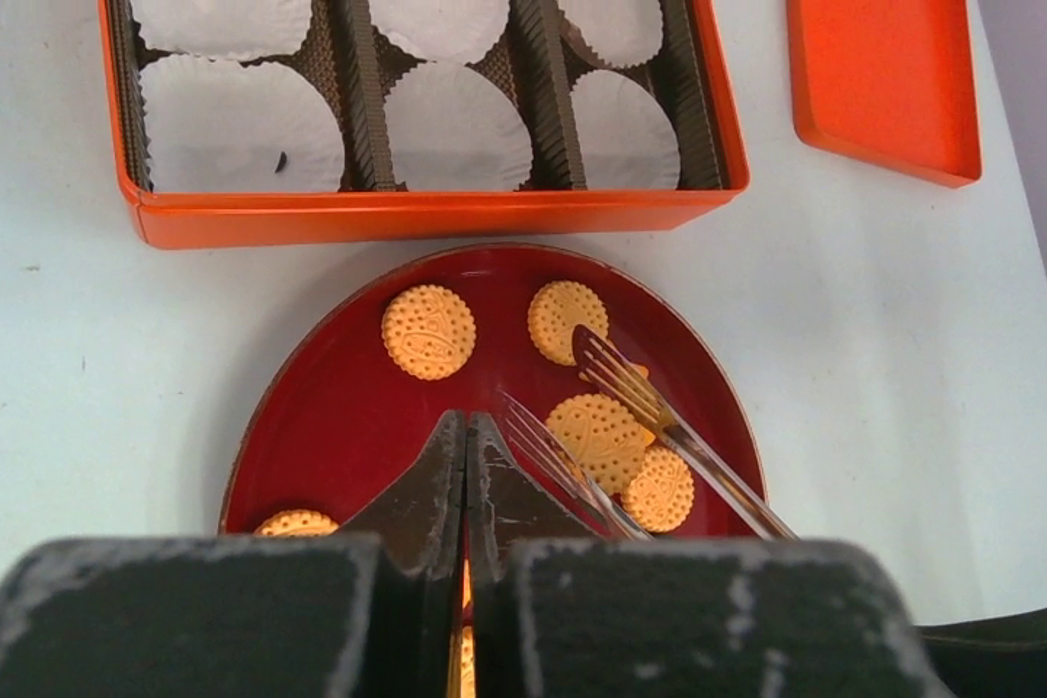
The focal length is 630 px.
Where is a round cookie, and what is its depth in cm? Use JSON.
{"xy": [426, 320], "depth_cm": 31.5}
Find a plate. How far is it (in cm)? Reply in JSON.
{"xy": [345, 418], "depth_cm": 30.1}
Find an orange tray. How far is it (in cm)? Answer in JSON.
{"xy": [884, 90], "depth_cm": 51.1}
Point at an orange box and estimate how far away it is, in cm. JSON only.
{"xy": [182, 221], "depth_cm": 25.4}
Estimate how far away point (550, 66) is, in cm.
32.9
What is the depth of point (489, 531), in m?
0.080
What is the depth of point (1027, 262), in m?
0.557
